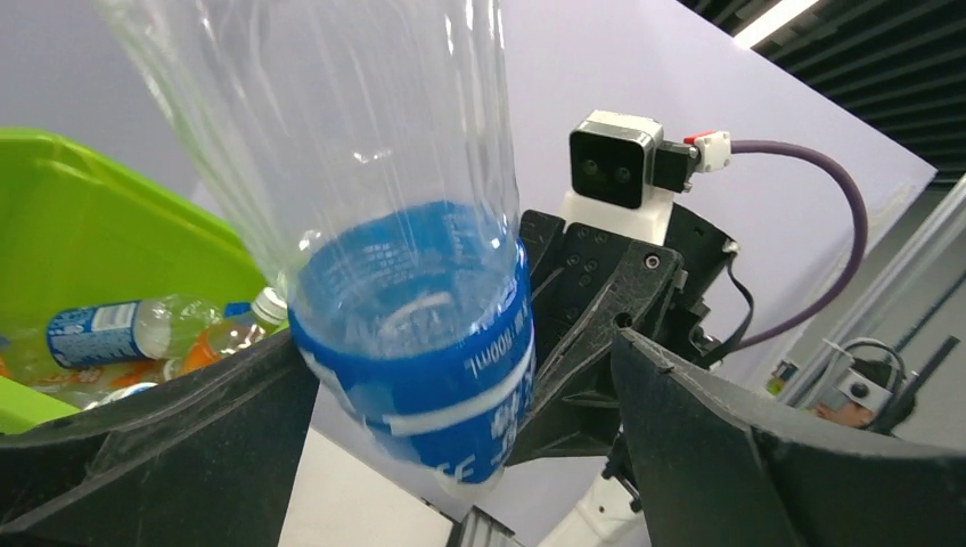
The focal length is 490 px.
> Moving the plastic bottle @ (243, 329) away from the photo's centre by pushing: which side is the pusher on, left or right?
right
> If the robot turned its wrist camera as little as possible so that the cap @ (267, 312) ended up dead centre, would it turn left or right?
left
